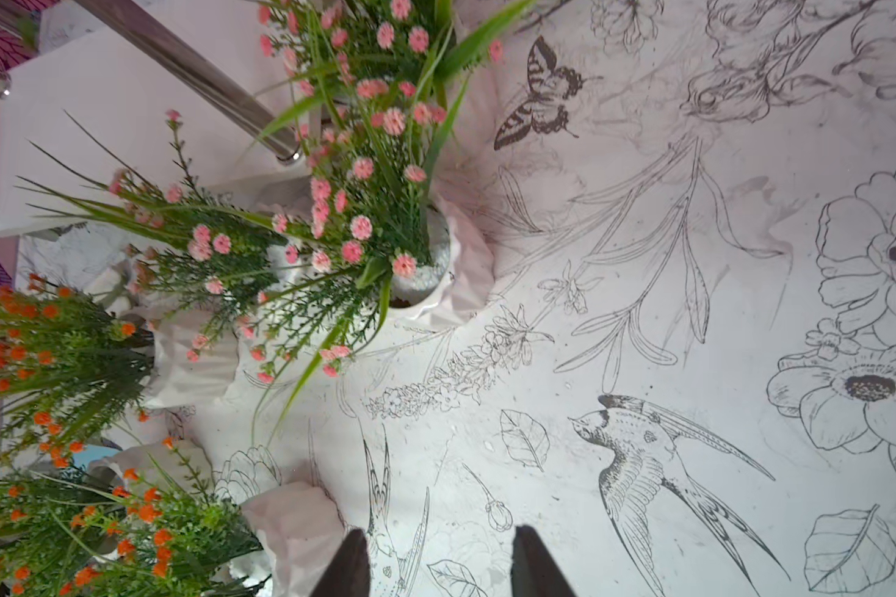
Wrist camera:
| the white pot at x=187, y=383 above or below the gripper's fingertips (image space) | Above |
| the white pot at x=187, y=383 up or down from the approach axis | Down |
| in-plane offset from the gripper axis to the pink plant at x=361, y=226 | Left 3.9cm, up 3.7cm |
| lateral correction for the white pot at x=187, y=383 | Left 23.6cm |
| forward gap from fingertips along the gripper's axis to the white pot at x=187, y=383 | 25.3cm |
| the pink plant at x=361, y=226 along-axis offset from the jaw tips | 13.4cm |
